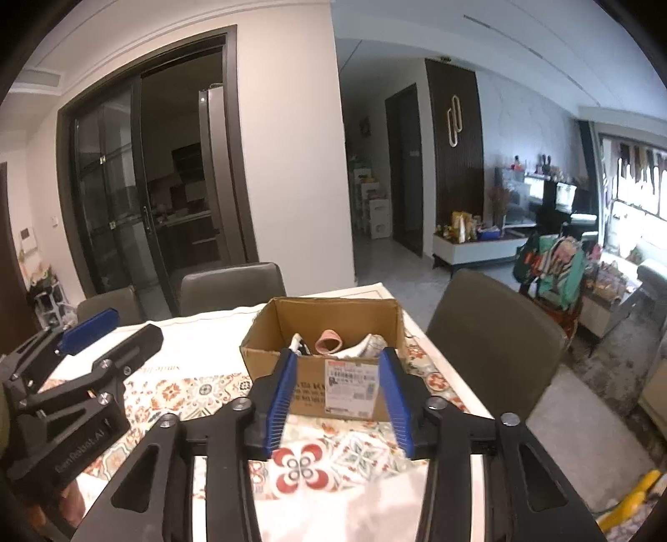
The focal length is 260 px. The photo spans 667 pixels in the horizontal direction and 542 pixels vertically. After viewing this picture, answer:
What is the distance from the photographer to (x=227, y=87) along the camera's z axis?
40.55 inches

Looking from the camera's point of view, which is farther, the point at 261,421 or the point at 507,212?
the point at 507,212

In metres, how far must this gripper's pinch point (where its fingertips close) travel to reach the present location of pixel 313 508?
0.279

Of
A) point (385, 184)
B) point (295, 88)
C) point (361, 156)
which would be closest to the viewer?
point (295, 88)

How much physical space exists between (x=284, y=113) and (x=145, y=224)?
1.123 m

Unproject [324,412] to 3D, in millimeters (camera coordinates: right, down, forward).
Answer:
(-19, 199, 374)

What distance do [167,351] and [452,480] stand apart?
711 millimetres

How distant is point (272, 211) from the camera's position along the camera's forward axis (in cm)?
140.8

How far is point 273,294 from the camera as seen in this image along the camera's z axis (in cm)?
77.2

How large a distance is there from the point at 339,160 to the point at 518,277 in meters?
1.173

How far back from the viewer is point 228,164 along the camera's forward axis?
131.8 cm

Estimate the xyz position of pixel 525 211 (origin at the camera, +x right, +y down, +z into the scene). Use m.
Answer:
(2.376, -0.958, 2.492)

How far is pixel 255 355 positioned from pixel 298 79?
1.476 metres

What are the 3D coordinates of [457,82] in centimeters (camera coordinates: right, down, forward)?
(124.7, -211.7, 180.6)

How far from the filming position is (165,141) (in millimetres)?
2542

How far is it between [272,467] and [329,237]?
1.369 m

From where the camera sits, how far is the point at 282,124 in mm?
1200

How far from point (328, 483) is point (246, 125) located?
1.540 m

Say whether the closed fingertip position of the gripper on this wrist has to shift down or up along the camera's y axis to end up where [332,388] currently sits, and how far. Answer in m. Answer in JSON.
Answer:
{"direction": "down", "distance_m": 0.105}

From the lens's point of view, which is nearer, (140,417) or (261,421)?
(261,421)

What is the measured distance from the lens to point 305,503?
24.9 cm

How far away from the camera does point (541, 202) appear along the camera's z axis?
2503 mm

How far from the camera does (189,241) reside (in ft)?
10.096

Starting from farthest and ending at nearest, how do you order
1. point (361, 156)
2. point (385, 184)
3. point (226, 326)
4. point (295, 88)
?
point (361, 156), point (385, 184), point (295, 88), point (226, 326)

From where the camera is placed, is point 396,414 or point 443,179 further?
point 443,179

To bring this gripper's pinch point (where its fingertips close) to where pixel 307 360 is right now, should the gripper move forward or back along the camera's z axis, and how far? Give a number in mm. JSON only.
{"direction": "forward", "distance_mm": 190}

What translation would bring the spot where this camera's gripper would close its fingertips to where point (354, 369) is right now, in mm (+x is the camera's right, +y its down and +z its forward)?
(20, 67, 184)
